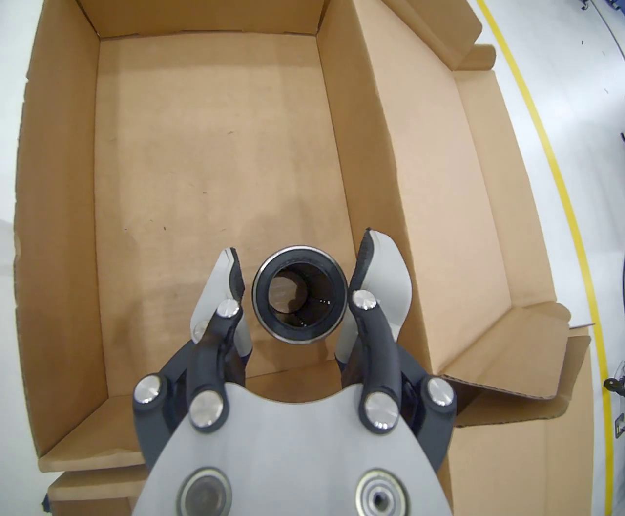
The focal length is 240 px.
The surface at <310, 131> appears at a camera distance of 0.213 meters.
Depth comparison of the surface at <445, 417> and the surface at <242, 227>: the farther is the surface at <242, 227>.
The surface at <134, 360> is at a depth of 0.165 meters.
